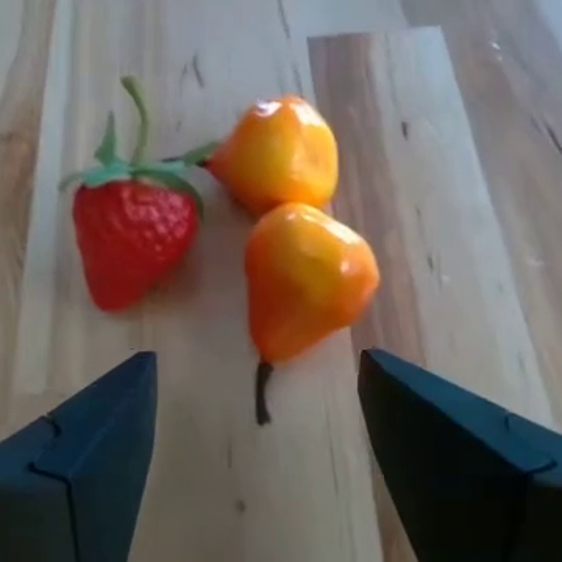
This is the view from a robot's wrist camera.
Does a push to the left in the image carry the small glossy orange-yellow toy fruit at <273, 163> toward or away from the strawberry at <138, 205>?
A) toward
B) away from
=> A)
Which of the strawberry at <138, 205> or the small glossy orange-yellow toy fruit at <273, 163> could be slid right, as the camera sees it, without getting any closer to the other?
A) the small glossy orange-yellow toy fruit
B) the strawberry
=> A)
